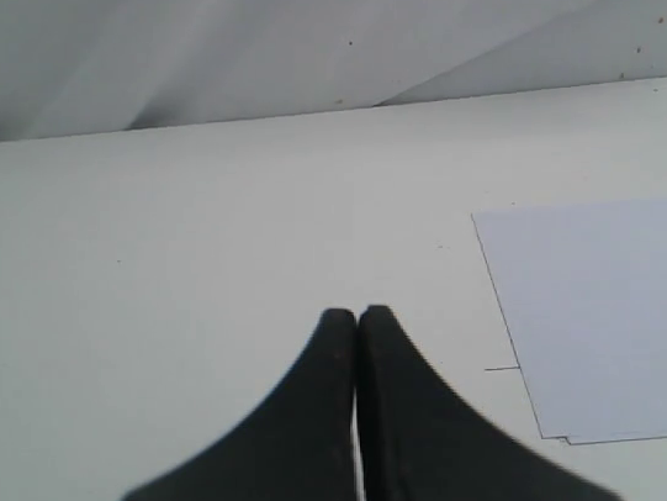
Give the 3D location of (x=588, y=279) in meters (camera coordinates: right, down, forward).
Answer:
(0.172, 0.019, 0.409)

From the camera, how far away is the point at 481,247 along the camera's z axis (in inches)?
17.79

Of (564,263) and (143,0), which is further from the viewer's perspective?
(143,0)

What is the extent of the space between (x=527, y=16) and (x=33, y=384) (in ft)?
1.860

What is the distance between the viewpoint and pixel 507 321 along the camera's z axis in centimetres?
38.7

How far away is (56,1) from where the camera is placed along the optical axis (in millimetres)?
620

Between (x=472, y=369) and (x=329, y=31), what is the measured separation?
425 mm

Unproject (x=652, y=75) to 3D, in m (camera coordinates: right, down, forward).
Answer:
(0.363, -0.198, 0.674)

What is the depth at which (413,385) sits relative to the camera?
87 mm

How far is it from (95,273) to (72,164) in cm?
22.2

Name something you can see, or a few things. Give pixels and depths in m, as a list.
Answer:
- table (143, 252): 0.503 m

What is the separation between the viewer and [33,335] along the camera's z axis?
1.435 feet

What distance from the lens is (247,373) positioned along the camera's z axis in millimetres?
382

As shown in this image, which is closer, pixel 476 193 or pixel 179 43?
pixel 476 193

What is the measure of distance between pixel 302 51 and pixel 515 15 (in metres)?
0.232

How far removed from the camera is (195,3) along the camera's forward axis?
62.2 cm

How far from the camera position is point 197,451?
1.121 feet
